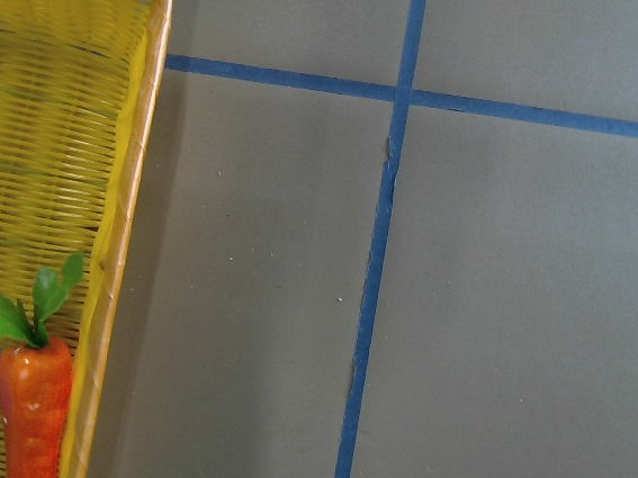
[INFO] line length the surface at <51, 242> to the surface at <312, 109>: 7.6 inches
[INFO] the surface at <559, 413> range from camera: 13.6 inches
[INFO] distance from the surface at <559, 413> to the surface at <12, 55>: 16.9 inches
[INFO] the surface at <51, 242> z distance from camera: 13.3 inches
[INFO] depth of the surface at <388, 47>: 13.6 inches
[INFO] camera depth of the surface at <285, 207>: 13.6 inches
